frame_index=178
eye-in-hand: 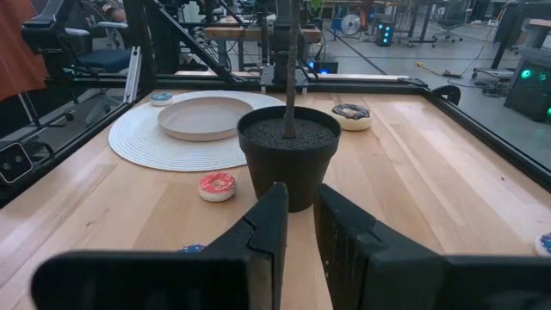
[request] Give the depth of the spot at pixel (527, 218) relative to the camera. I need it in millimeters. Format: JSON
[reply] {"result_mm": 336}
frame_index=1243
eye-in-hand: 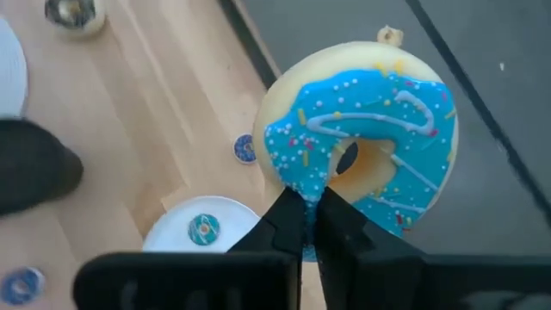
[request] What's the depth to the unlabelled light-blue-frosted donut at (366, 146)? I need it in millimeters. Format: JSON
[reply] {"result_mm": 103}
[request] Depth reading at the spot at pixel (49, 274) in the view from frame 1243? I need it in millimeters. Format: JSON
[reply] {"result_mm": 399}
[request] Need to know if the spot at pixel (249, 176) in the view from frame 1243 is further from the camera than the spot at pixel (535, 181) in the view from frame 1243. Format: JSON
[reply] {"result": false}
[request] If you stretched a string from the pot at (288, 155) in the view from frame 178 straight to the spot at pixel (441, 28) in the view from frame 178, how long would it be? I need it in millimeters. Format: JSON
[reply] {"result_mm": 5074}
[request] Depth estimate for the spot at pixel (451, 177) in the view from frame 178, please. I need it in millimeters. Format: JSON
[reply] {"result_mm": 410}
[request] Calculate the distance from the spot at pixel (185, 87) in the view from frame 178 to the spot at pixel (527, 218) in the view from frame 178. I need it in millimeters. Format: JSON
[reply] {"result_mm": 740}
